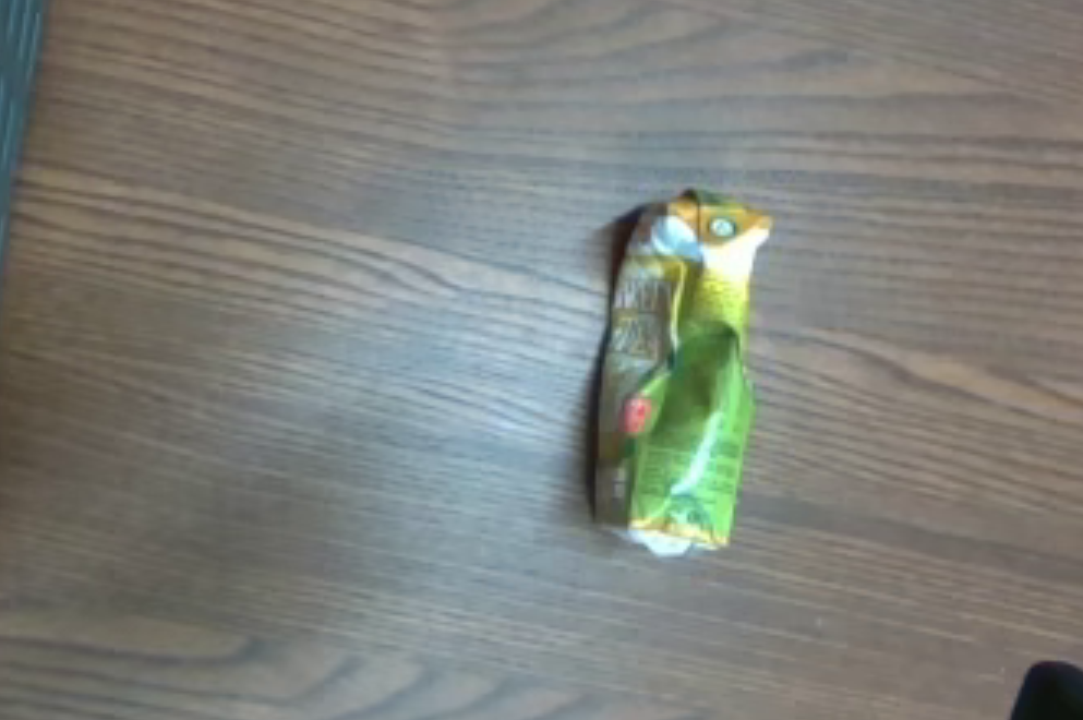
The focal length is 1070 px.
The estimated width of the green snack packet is 0.056 m.
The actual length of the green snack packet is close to 0.137 m.
